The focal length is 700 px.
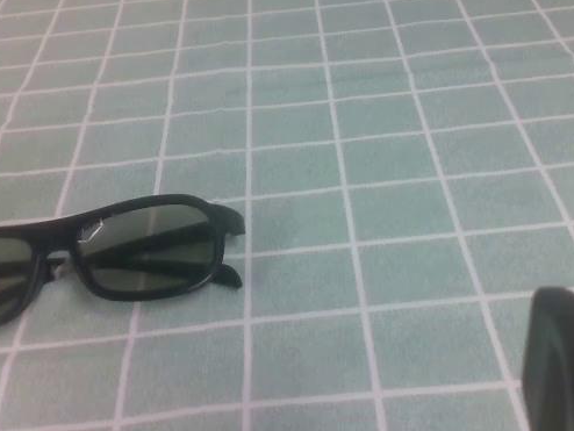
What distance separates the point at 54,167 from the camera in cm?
38.9

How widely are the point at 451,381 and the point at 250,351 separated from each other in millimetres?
79

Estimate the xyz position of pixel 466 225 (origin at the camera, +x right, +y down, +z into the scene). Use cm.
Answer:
(8.3, 0.5, 32.1)

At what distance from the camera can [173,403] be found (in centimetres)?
26.9

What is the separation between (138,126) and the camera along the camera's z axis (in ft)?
1.345

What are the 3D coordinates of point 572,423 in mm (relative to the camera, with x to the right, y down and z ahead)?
(32, 23, 79)

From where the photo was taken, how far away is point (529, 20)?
454mm

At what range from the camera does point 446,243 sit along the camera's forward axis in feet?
1.031

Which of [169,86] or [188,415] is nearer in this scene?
[188,415]

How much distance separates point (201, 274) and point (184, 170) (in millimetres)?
82

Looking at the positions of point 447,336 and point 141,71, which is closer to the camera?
point 447,336

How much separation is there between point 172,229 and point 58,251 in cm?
5.2

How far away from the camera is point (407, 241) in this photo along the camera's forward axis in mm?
318

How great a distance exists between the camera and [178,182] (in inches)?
14.46

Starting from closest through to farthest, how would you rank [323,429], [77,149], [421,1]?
[323,429] → [77,149] → [421,1]

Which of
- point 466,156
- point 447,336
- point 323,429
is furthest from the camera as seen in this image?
point 466,156

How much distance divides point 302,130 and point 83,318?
157 millimetres

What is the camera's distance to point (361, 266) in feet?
1.015

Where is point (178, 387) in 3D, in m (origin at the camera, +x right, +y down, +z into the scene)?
(-0.042, 0.066, 0.274)

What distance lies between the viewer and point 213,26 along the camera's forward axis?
49.2 centimetres

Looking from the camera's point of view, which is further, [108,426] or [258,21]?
[258,21]

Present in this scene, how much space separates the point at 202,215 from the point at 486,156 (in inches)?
5.77

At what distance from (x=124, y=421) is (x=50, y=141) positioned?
0.654 ft
